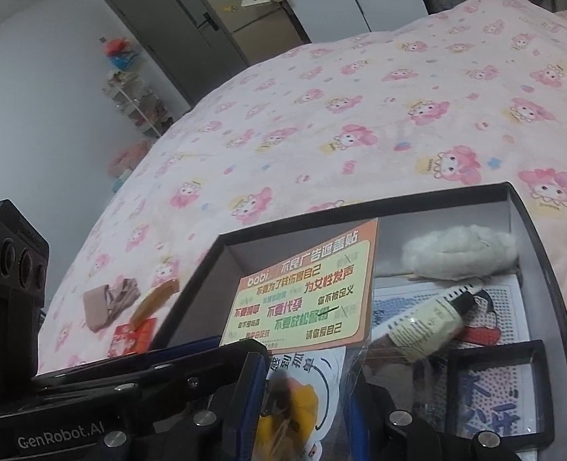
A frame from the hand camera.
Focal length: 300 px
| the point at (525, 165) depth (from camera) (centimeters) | 29.0 |
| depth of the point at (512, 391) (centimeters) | 12.9 |
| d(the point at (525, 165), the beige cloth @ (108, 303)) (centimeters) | 73.5 |
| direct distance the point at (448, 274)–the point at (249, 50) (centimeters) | 221.0 |
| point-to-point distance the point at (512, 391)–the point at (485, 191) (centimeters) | 15.1 |
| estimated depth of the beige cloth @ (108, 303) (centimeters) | 52.2 |
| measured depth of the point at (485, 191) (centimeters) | 20.1 |
